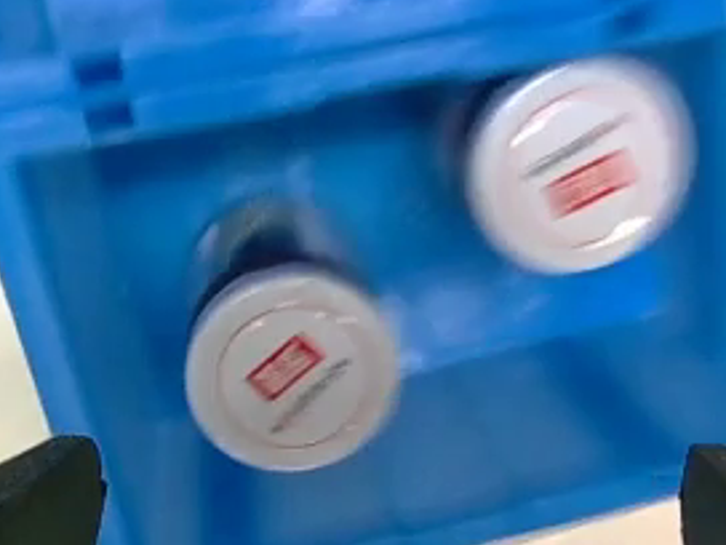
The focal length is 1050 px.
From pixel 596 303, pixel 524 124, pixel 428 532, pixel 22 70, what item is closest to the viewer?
pixel 22 70

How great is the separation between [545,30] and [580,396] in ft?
0.486

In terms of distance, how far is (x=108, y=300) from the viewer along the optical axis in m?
0.343

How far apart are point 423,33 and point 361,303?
78 millimetres

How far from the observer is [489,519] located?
31.2 centimetres

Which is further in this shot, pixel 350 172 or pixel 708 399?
pixel 350 172

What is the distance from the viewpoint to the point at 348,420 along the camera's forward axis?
12.12 inches

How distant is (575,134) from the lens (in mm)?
293

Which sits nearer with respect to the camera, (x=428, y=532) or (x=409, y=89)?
(x=428, y=532)

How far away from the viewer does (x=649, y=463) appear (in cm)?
32.2

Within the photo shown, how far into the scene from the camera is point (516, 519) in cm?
31.4

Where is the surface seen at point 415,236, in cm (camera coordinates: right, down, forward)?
(2.0, -1.3, 39.7)

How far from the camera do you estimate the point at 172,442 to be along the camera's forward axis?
36.7cm

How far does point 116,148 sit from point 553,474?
185 mm

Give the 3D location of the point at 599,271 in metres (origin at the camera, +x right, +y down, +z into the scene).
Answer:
(0.094, 0.000, 0.412)

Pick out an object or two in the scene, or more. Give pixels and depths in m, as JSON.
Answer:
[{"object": "silver-lidded jar", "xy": [289, 367], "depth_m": 0.300}]

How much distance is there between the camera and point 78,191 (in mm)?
332

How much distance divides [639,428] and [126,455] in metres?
0.165
